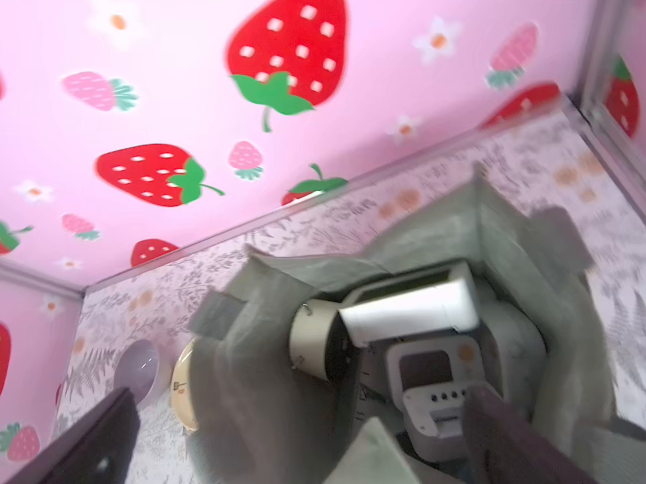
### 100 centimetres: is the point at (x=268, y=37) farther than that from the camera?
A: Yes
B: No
B

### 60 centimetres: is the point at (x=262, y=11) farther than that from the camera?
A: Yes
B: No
B

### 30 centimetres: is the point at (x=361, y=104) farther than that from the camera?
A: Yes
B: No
A

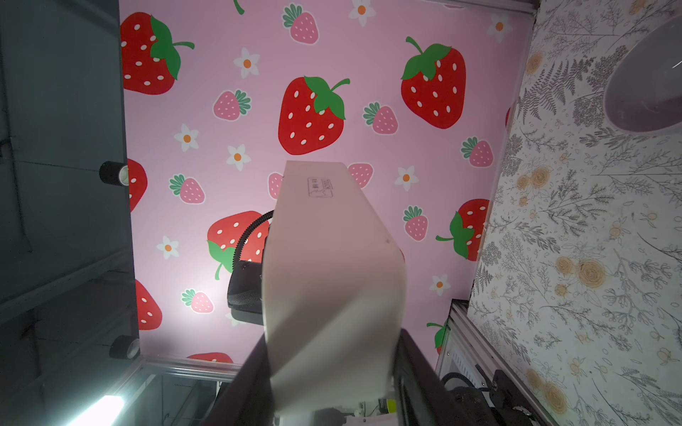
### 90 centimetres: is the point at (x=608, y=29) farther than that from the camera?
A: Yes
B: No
B

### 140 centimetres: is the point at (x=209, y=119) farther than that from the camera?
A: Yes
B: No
B

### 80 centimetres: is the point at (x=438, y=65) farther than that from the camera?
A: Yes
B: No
B

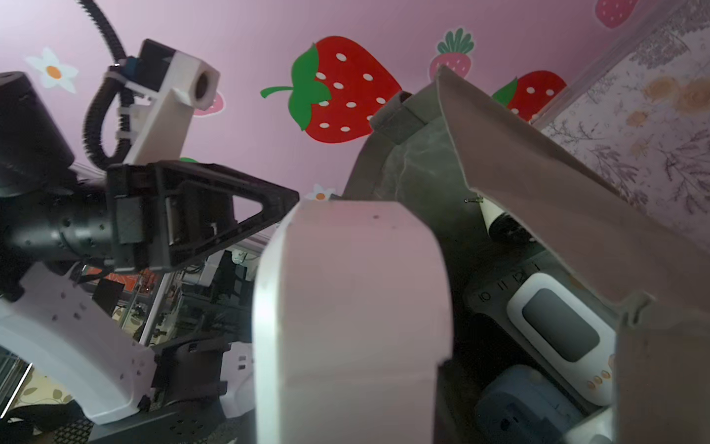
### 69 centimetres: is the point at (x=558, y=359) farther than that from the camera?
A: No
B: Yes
A

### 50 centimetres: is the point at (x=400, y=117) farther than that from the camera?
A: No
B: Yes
A

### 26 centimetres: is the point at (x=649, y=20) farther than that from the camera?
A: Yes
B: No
A

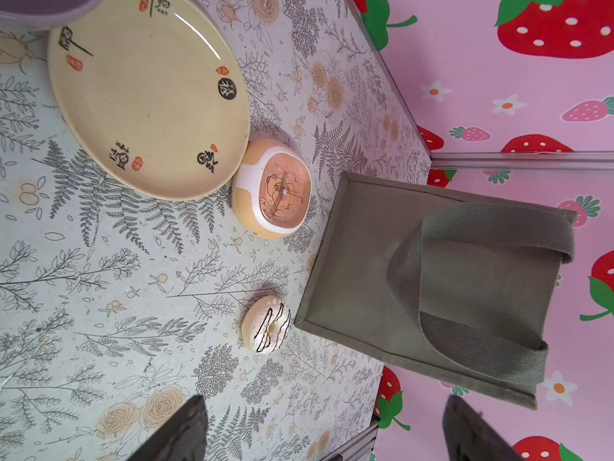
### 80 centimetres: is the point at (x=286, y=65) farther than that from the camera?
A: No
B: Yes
A

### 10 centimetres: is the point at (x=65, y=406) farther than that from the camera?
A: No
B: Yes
B

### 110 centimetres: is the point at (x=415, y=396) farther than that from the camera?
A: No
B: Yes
A

